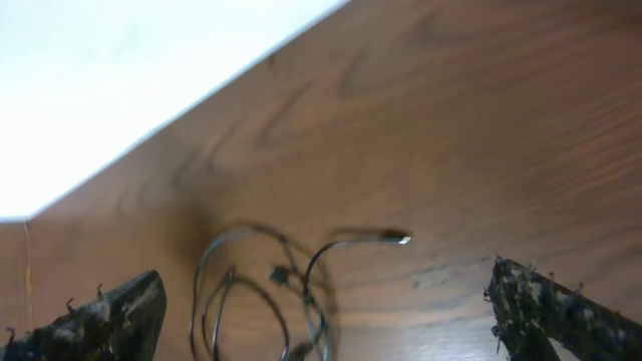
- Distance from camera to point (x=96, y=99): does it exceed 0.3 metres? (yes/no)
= Yes
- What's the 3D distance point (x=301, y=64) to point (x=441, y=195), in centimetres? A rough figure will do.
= 23
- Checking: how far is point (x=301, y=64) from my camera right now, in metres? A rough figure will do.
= 0.40
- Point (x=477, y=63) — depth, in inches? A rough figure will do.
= 11
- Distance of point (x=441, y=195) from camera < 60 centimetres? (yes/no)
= Yes
